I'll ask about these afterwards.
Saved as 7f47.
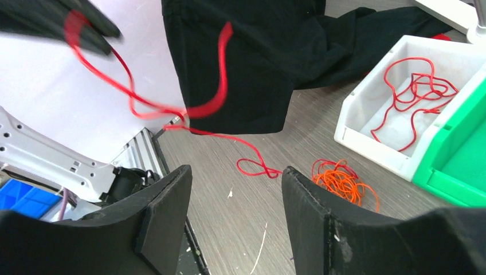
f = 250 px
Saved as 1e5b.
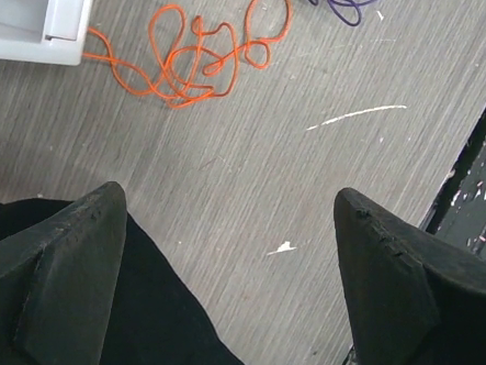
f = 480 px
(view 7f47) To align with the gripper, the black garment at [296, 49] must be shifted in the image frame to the left.
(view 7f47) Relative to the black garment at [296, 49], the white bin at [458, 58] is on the right in the image.
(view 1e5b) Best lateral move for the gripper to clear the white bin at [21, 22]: right.
